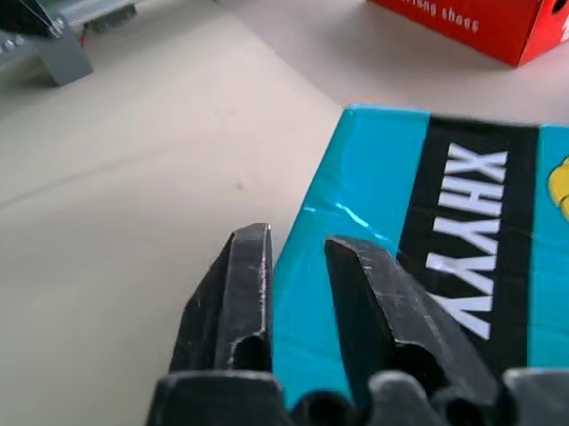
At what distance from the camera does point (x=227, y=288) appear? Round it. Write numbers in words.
Seven centimetres
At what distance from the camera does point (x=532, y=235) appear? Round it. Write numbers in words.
Fifteen centimetres
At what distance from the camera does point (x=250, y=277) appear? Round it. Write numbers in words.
Seven centimetres
